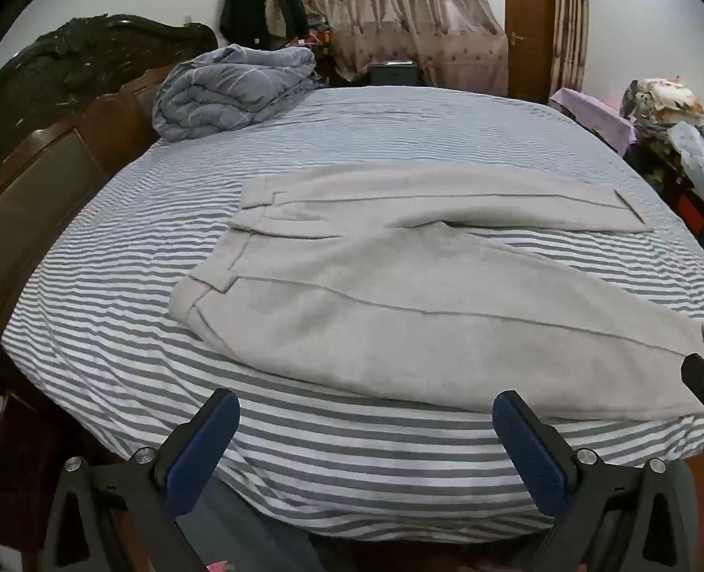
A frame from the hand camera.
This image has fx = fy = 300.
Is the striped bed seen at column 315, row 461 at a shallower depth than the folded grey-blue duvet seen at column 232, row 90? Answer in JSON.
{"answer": true}
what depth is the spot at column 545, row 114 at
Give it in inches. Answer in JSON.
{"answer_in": 36.7}
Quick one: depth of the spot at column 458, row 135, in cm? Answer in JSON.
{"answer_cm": 65.1}
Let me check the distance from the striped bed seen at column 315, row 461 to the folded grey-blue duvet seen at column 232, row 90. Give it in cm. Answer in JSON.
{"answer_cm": 103.5}
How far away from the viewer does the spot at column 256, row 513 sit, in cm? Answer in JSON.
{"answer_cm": 18.6}
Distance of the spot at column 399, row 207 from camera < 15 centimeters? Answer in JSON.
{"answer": false}
